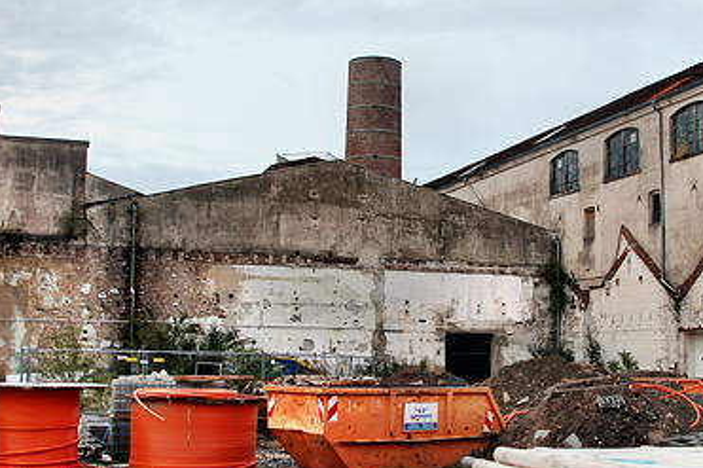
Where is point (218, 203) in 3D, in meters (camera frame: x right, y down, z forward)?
(-3.78, -0.86, 26.74)

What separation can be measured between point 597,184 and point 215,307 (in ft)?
40.8

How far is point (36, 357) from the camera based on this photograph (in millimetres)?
24917

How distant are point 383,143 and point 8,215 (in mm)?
14907

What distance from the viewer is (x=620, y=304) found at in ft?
88.7

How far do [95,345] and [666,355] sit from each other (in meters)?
15.8

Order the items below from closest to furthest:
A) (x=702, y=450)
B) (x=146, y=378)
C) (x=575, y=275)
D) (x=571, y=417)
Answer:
(x=702, y=450), (x=571, y=417), (x=146, y=378), (x=575, y=275)

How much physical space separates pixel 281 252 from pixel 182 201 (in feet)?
10.3

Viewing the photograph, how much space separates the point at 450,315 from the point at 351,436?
1728 cm

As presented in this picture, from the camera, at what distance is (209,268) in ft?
86.8

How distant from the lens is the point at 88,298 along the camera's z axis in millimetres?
25578

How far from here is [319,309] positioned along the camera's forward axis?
27.1 m

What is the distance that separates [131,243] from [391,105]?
13790 mm

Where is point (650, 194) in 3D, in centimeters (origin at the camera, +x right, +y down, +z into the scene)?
(878, -118, 2609)

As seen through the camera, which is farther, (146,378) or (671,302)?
(671,302)

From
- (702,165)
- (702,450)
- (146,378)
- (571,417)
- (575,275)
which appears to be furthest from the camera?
(575,275)

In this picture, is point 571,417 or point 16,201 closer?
point 571,417

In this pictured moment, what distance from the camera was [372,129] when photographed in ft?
118

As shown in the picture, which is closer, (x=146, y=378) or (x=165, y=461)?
(x=165, y=461)

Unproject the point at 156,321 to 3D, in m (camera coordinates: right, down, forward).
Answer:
(-5.39, 2.43, 25.89)

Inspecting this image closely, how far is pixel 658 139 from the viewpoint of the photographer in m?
25.9

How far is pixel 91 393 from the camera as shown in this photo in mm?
22787

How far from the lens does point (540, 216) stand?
3150 cm
